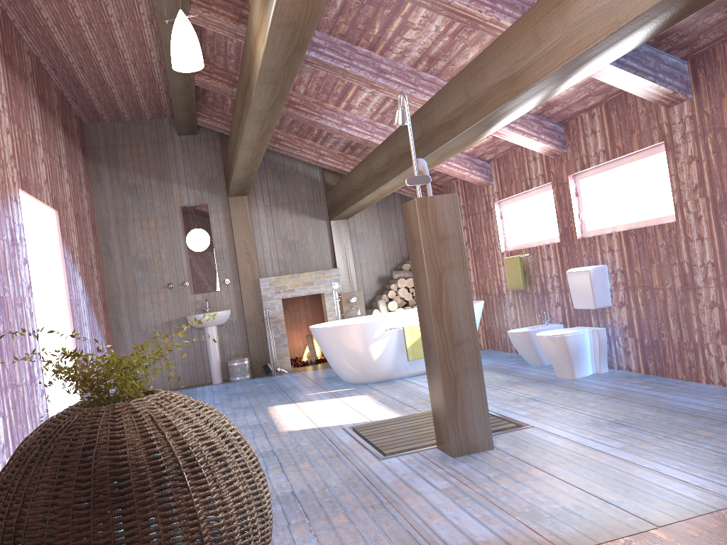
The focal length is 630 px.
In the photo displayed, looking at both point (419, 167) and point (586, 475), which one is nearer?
point (586, 475)

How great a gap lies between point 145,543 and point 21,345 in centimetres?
313

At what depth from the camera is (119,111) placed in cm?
796

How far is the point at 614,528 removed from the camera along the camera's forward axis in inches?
92.9

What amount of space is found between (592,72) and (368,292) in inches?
238

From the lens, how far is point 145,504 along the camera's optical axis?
1856 millimetres

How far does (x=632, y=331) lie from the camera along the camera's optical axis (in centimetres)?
513

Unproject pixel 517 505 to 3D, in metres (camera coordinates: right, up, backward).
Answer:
(0.66, -1.00, -2.71)

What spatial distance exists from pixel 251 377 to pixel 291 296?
120 cm

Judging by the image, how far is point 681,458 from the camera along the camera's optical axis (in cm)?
300

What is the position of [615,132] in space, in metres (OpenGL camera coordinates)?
(2.00, 1.12, -5.01)

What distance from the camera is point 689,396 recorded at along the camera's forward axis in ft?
13.6

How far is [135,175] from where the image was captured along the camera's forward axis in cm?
839

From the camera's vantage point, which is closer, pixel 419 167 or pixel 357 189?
pixel 419 167

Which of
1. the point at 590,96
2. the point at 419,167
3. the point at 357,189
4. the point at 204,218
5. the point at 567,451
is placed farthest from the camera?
the point at 204,218

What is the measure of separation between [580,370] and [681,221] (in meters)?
1.51

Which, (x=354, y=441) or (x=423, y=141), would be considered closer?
(x=354, y=441)

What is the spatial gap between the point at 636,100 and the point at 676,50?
2.05 feet

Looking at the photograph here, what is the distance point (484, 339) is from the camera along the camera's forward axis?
315 inches

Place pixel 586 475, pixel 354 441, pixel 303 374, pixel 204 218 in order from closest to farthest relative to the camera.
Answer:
pixel 586 475
pixel 354 441
pixel 303 374
pixel 204 218

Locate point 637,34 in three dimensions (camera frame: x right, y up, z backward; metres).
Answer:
(1.23, 1.07, -2.83)

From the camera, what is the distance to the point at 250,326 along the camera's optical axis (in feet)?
28.1

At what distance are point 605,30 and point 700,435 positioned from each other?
6.95 ft
